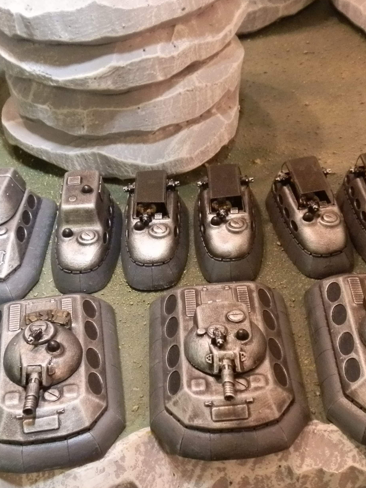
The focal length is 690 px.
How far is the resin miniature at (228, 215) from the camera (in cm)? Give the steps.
Endpoints: (224, 164), (231, 280)
Actual size ≈ 5.8 cm
Size in pixels = √((231 − 224)² + (280 − 164)²) = 116 px
Distance = focal length × actual size ÷ size in pixels = 690 × 5.8 ÷ 116 = 34.5 cm
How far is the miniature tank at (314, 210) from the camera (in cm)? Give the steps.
Endpoints: (286, 161), (326, 276)
Actual size ≈ 6.0 cm
Size in pixels = √((326 − 286)² + (276 − 161)²) = 122 px
Distance = focal length × actual size ÷ size in pixels = 690 × 6.0 ÷ 122 = 33.9 cm
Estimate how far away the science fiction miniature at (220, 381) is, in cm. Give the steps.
Endpoints: (232, 282), (231, 459)
Actual size ≈ 7.2 cm
Size in pixels = √((232 − 231)² + (459 − 282)²) = 177 px
Distance = focal length × actual size ÷ size in pixels = 690 × 7.2 ÷ 177 = 28.1 cm
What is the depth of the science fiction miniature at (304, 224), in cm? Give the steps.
Endpoints: (287, 160), (327, 276)
Actual size ≈ 6.1 cm
Size in pixels = √((327 − 287)² + (276 − 160)²) = 123 px
Distance = focal length × actual size ÷ size in pixels = 690 × 6.1 ÷ 123 = 34.2 cm
